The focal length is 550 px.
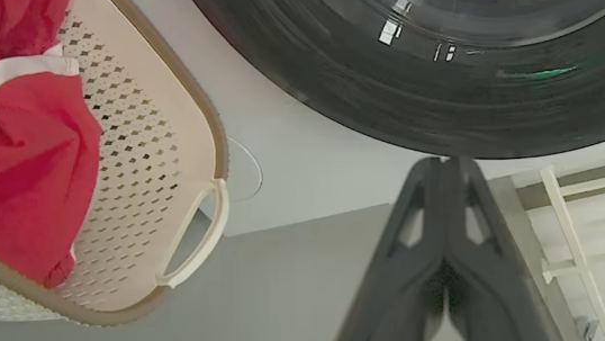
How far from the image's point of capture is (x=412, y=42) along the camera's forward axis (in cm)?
43.2

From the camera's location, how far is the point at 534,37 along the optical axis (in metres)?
0.398

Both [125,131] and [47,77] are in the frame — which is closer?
[47,77]

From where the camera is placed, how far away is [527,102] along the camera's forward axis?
1.363 feet

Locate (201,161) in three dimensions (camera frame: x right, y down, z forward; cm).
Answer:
(-8.6, -1.0, 54.6)

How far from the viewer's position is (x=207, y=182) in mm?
530

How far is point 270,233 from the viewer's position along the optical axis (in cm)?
80.2

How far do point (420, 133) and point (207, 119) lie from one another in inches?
8.02

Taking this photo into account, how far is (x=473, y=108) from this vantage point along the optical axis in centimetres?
43.4

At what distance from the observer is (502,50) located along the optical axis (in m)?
0.408

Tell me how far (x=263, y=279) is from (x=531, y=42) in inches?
19.37

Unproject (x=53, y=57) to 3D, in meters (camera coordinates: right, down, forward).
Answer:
(-0.184, -0.088, 0.471)

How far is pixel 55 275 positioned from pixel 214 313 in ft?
0.815

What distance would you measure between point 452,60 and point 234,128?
0.245m

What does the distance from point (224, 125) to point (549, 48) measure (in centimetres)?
32.5

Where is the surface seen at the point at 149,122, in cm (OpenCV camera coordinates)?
(-13.8, -4.8, 56.9)

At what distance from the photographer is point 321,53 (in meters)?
0.441

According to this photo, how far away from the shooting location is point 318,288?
87.0 centimetres

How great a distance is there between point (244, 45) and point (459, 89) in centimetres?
17.6
